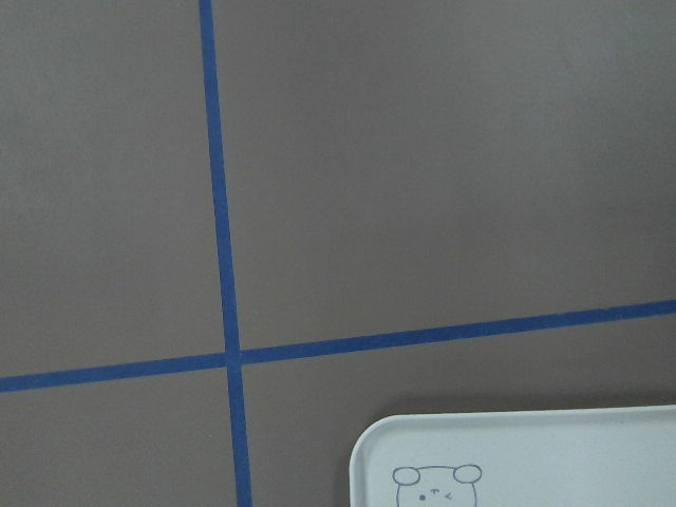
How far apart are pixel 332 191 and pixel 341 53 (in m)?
0.11

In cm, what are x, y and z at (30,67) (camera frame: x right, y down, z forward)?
(-23.6, -14.5, 37.4)

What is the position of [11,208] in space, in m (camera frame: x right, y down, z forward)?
(-0.237, -0.035, 0.354)

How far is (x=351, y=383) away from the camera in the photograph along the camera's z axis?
0.34 meters

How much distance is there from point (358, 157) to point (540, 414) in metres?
0.22

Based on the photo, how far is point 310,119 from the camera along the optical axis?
0.37 meters

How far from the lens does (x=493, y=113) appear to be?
377mm

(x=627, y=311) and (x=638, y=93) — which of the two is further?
(x=638, y=93)

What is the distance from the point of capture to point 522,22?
39.2 centimetres

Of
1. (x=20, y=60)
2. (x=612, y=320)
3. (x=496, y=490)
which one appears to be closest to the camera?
(x=496, y=490)

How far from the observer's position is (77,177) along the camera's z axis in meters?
0.36

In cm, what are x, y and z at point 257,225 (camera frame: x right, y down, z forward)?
(-5.9, -2.2, 35.7)

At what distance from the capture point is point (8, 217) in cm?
35.3

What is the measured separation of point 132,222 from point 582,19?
0.39 metres

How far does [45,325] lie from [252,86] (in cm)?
22.8

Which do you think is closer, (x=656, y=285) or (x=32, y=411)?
(x=32, y=411)

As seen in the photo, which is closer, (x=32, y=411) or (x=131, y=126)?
(x=32, y=411)

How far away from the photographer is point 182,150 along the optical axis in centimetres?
36.5

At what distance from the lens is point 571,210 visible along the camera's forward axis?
0.36 m

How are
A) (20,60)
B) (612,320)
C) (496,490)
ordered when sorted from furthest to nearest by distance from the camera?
(20,60) > (612,320) > (496,490)

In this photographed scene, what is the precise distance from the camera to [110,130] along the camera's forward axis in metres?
0.37

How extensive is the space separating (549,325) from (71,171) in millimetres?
365

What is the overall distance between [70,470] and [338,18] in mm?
381
